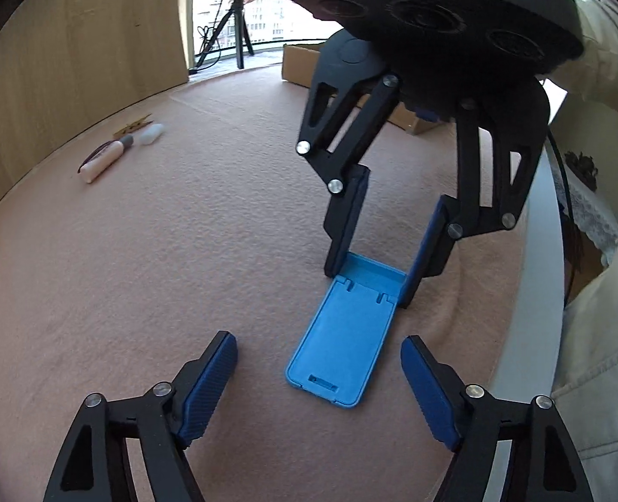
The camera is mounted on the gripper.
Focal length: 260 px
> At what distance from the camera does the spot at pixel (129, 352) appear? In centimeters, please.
10.8 cm or so.
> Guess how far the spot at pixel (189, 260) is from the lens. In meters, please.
Depth: 0.146 m.
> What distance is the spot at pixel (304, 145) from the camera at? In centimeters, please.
The depth is 13.3 cm.
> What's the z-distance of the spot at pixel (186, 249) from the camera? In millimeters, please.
Approximately 151 mm.
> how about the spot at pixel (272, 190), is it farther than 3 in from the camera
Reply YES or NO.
YES.
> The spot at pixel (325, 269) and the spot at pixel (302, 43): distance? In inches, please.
Around 16.7 in.
